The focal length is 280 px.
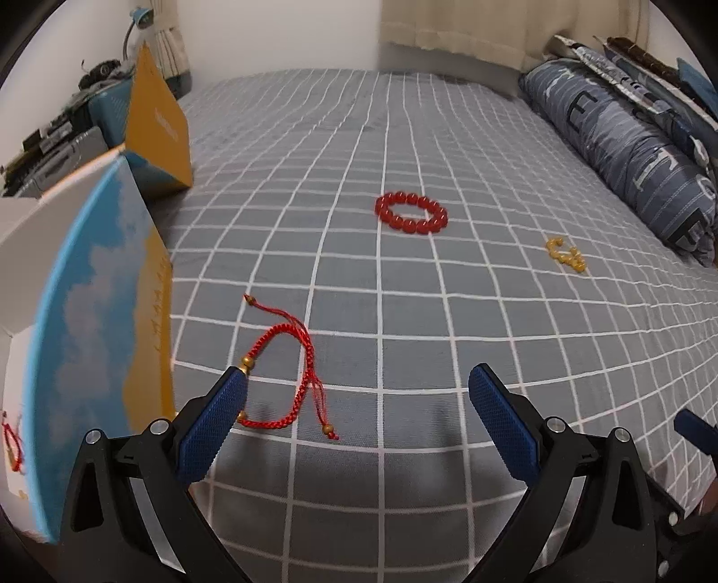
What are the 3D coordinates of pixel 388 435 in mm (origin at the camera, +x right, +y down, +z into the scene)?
(18, 81, 143)

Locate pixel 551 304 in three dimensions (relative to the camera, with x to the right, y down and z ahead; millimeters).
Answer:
(176, 9, 203)

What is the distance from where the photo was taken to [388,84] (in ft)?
2.412

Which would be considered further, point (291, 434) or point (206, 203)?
point (206, 203)

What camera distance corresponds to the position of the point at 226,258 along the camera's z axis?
22.5 cm

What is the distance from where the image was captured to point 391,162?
0.374 m

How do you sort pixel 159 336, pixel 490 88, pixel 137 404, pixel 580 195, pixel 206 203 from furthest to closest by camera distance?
pixel 490 88
pixel 580 195
pixel 206 203
pixel 159 336
pixel 137 404

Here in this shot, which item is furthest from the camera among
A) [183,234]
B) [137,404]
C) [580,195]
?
[580,195]

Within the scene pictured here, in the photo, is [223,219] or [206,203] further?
[206,203]

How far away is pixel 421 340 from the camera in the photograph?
18.1 cm

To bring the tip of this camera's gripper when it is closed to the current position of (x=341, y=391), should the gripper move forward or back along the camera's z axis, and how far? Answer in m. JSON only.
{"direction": "forward", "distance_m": 0.029}

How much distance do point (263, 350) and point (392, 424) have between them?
0.095 m

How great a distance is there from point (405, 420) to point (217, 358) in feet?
0.425

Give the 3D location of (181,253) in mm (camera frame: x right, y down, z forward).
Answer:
(-173, -40, 230)

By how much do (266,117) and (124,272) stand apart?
623 millimetres

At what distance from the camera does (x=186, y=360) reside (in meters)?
0.167

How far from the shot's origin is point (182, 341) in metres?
0.175

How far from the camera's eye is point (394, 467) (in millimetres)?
131

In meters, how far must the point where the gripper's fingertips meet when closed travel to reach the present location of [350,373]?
0.039

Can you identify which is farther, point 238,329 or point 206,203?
point 206,203

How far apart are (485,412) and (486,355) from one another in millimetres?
89

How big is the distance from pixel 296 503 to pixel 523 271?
0.260 m

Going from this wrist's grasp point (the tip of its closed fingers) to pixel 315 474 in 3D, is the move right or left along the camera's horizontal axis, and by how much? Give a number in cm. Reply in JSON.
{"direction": "left", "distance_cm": 2.3}

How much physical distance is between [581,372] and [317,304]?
0.219 metres

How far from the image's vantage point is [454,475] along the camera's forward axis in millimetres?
125

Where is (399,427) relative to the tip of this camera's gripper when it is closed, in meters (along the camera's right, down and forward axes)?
(0.025, 0.043, 0.016)

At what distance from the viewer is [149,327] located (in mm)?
146
